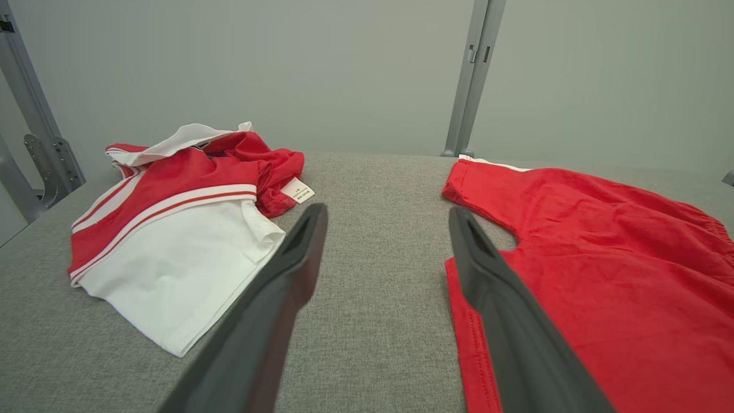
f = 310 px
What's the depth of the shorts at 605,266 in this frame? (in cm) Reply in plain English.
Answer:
That's 24.4 centimeters.
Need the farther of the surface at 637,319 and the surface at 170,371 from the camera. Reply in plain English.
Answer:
Probably the surface at 637,319.
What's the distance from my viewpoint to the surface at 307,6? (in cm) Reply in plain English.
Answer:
54.7 centimeters or so.
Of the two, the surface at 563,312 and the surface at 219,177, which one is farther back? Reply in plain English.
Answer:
Looks like the surface at 219,177.
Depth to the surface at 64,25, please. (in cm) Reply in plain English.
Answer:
The camera is 53.0 centimeters from the surface at 64,25.
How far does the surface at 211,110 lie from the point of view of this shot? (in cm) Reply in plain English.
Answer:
About 64.4 centimeters.
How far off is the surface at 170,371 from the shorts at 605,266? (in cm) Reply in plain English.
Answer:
Roughly 32.3 centimeters.
